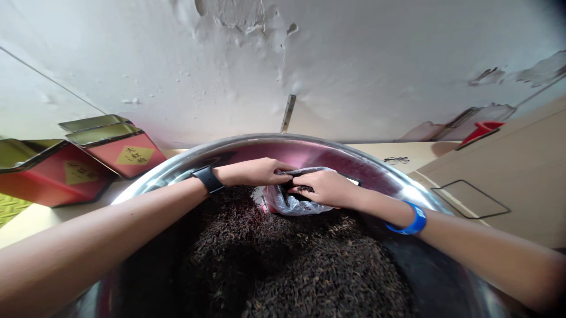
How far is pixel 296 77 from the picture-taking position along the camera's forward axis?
0.480 m

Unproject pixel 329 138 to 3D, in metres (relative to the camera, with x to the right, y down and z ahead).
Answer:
(0.298, -0.152, 0.780)

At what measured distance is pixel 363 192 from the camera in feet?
0.738

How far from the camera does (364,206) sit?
0.210 m

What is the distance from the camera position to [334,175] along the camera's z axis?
0.251m

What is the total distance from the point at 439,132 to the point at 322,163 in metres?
1.074

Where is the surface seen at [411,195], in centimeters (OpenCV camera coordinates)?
(29.7, 10.6, 30.3)

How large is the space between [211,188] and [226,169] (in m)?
0.044

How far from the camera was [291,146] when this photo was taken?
0.462 metres

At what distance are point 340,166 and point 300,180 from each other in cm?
25.2

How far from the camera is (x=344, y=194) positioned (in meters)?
0.219

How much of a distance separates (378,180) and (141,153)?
27.20 inches

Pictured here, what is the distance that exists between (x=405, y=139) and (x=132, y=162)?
56.36 inches

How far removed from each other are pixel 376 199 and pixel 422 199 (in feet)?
0.547

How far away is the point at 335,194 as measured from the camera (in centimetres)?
22.1

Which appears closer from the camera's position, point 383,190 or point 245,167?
point 245,167

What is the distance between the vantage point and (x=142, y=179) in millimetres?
249

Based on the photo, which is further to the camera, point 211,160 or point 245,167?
point 211,160

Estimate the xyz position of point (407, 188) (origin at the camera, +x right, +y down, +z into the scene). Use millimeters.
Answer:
(295, 88, 312)

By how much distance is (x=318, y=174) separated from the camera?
0.244m
